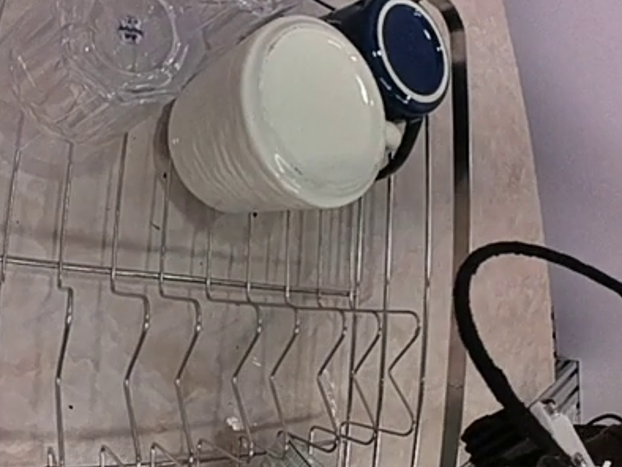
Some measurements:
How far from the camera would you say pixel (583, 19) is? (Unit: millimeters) 685 mm.
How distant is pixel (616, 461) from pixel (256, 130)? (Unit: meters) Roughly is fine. 0.23 m.
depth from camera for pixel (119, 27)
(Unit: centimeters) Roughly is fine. 20 cm.
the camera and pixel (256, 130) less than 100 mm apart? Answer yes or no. No.
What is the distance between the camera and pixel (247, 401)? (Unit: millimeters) 367 mm.
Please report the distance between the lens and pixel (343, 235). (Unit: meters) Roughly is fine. 0.44 m.
